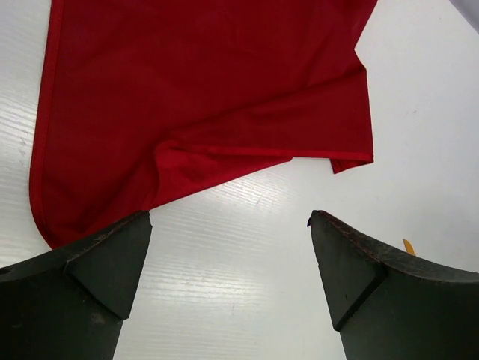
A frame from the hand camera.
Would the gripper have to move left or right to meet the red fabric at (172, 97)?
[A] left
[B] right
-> A
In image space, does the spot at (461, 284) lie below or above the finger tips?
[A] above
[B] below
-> B
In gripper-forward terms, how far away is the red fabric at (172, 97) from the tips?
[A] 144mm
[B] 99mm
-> A
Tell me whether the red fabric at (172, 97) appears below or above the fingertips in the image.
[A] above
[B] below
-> A
